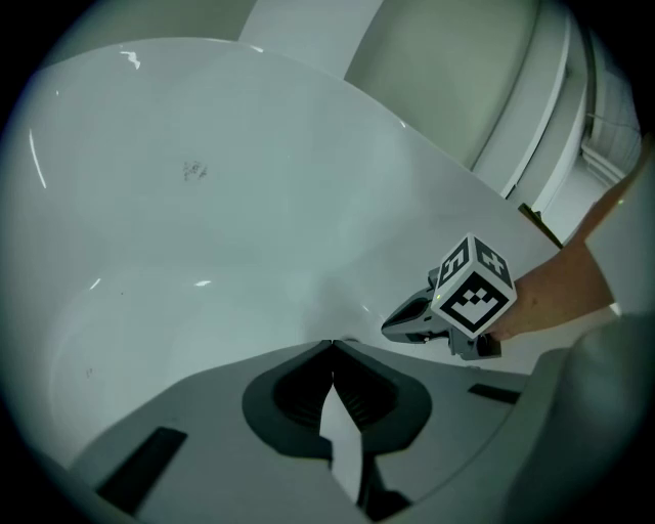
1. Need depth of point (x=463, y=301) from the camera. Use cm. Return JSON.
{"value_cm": 11.2}
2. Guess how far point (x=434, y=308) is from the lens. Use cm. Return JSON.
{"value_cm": 12.9}
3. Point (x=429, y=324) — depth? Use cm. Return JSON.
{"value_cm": 16.6}
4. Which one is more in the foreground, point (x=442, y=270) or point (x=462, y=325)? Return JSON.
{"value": "point (x=462, y=325)"}
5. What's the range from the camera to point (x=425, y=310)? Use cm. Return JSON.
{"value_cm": 18.8}
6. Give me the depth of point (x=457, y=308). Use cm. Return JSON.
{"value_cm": 11.6}
